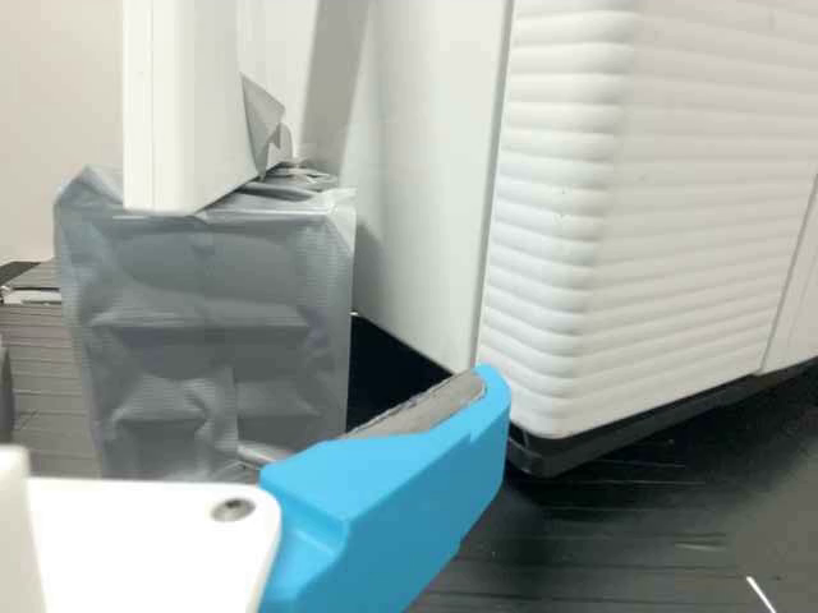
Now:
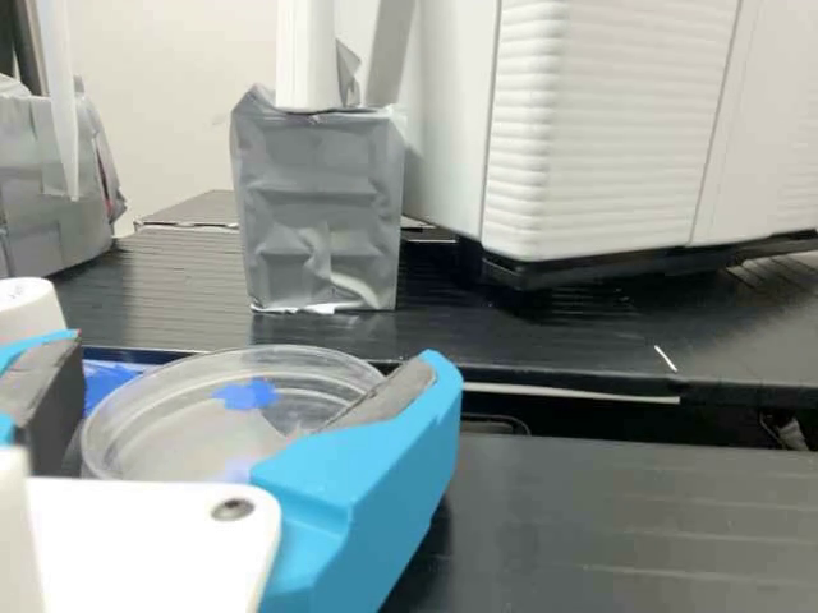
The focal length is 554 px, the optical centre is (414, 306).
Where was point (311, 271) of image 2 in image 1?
[206, 442]
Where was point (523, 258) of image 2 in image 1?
[542, 434]
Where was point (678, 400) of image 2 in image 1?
out of view
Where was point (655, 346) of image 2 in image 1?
[747, 578]
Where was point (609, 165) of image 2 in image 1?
[672, 290]
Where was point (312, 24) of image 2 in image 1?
[185, 66]
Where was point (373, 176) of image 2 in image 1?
[303, 303]
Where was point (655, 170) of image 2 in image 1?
[729, 287]
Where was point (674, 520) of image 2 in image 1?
out of view
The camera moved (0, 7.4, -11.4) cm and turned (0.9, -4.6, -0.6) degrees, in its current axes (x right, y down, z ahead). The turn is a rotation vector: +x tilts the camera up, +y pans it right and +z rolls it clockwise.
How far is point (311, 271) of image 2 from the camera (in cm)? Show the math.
Match in image 1: (206, 442)
Lens distortion: small
Corrected for the turn = (206, 442) rotated by (-0.9, 4.6, 0.6) degrees = (253, 446)
Parallax in y = 446 − 271 = 175 px
Pixels from centre = 446 − 306 = 140 px
Depth = (focal length × move down − pixels from centre × move ahead) ÷ parallax = (554 × 7.4 − 140 × (-11.4)) ÷ 175 = (4099.6 − (-1596)) ÷ 175 = 5695.6 ÷ 175 = 32.5 cm
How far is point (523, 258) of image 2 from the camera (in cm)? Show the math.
Match in image 1: (542, 434)
Lens distortion: small
Corrected for the turn = (542, 434) rotated by (-0.9, 4.6, 0.6) degrees = (589, 448)
Parallax in y = 448 − 258 = 190 px
Pixels from centre = 448 − 306 = 142 px
Depth = (focal length × move down − pixels from centre × move ahead) ÷ parallax = (554 × 7.4 − 142 × (-11.4)) ÷ 190 = (4099.6 − (-1618.8)) ÷ 190 = 5718.4 ÷ 190 = 30.1 cm
